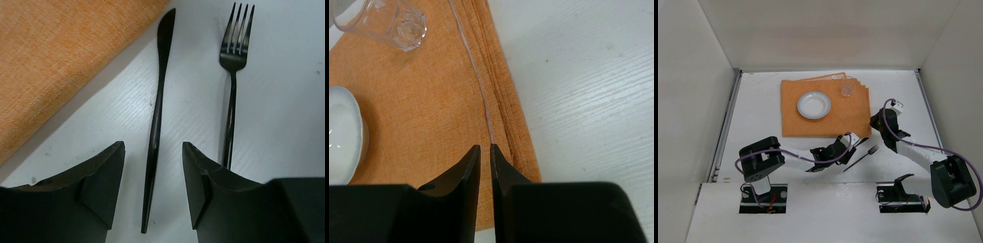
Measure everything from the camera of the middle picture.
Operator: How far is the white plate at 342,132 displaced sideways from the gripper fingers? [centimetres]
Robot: Just about 25.8 centimetres left.
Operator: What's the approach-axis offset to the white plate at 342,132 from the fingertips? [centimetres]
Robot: Approximately 13.1 centimetres.
